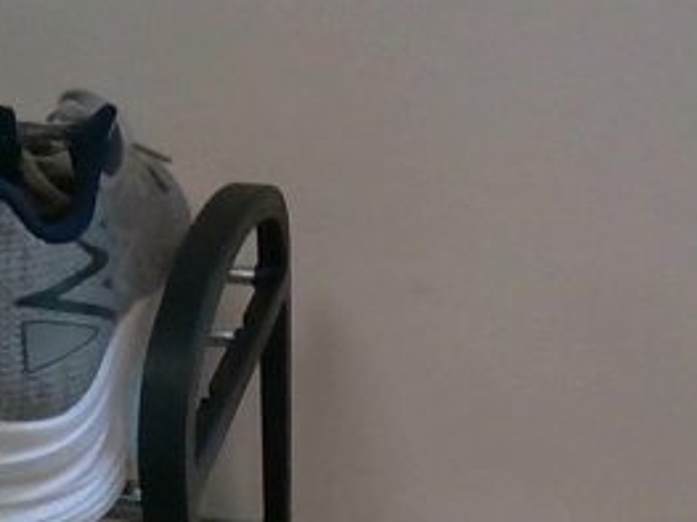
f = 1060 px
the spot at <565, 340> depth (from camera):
574 mm
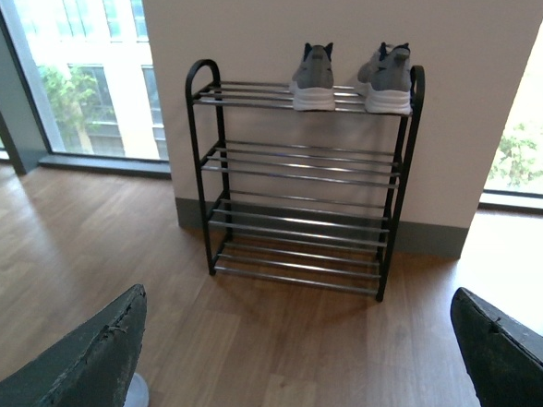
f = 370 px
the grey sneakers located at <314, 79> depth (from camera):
646 mm
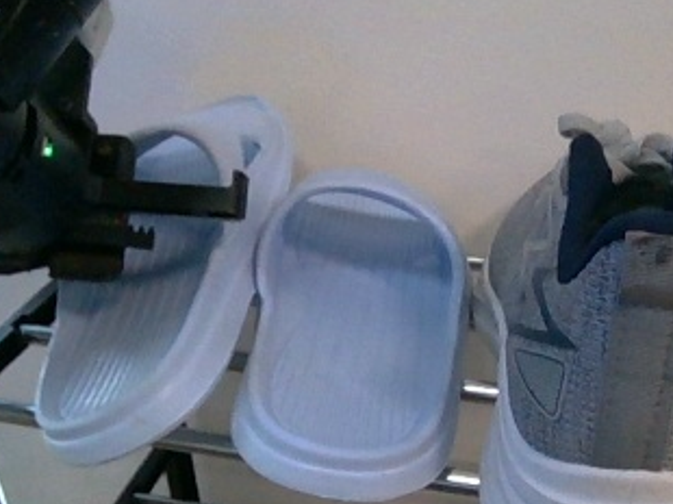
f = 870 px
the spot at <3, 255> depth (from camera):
315 mm
